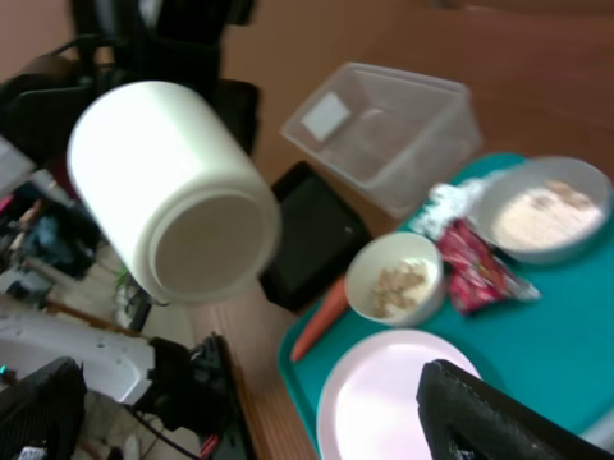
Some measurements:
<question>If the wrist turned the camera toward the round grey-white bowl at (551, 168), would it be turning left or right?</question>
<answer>right</answer>
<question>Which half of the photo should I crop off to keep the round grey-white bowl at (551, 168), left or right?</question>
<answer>left</answer>
